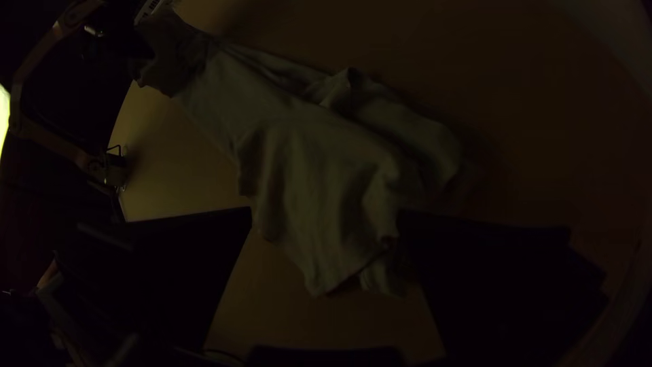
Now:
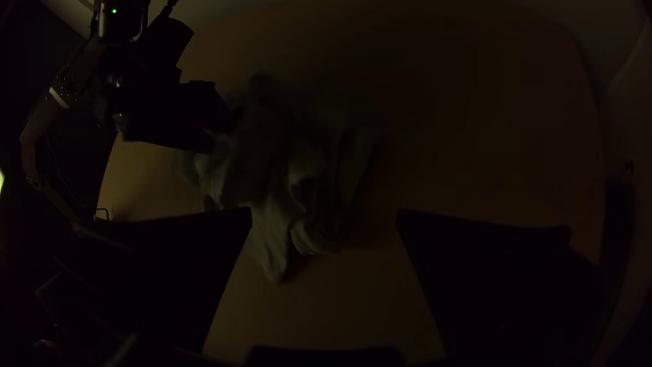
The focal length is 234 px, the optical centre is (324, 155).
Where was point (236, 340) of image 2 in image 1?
[252, 333]
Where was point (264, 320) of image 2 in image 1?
[290, 327]
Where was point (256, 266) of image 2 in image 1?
[295, 275]
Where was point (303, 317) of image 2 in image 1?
[335, 336]
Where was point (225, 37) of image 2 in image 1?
out of view
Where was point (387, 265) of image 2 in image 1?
hidden
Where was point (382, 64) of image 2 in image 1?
[501, 78]
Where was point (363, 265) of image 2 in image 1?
[416, 307]
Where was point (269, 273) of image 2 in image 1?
[311, 290]
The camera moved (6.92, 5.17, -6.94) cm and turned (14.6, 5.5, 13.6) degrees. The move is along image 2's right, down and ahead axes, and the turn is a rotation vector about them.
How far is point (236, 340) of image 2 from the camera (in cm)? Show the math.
Same point in image 1: (252, 333)
Lens distortion: too large to triangulate
Depth by eye ≈ 22.2 cm
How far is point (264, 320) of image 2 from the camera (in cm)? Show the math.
Same point in image 1: (290, 327)
Lens distortion: too large to triangulate
Depth by eye ≈ 22.3 cm
